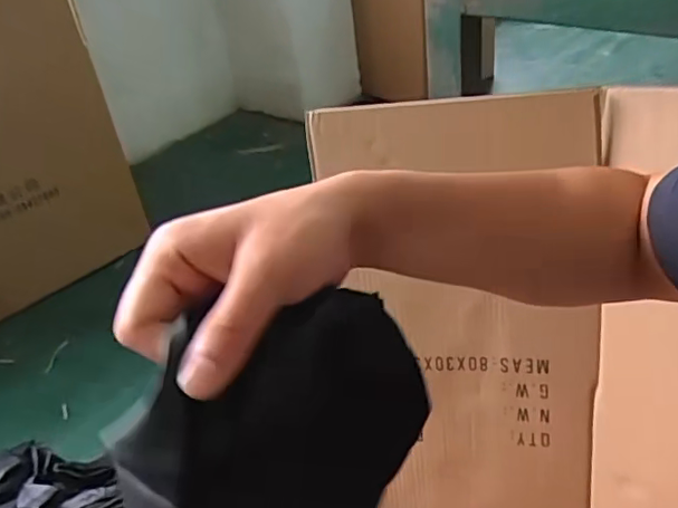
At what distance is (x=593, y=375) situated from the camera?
2.216 ft

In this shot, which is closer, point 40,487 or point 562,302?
point 562,302

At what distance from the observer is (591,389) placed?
68.4 cm

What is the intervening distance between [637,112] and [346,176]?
0.350 metres

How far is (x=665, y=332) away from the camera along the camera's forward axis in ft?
1.890

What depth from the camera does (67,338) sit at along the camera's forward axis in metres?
1.521

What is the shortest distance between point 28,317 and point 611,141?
1.361m

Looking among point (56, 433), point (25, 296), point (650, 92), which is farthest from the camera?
point (25, 296)

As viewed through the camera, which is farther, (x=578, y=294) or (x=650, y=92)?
(x=650, y=92)

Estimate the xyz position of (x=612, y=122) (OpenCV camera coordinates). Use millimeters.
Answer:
(252, -121, 570)

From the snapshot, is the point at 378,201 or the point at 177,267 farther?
the point at 378,201

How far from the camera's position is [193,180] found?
78.32 inches

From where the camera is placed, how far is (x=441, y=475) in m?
0.790

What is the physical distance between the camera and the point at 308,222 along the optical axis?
29.8 cm

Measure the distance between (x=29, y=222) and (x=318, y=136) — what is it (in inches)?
41.58

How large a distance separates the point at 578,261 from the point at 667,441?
348mm

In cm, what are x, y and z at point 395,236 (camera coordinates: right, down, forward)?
(3.3, -1.0, 35.8)

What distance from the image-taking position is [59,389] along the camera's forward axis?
4.340 feet

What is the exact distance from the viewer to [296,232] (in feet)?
0.960

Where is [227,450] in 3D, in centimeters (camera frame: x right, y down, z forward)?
(-5.5, 9.7, 31.2)

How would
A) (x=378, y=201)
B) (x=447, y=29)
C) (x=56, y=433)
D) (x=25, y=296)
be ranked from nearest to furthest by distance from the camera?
(x=378, y=201)
(x=447, y=29)
(x=56, y=433)
(x=25, y=296)

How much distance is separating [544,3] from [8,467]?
1.028m

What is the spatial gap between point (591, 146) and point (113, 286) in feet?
4.277
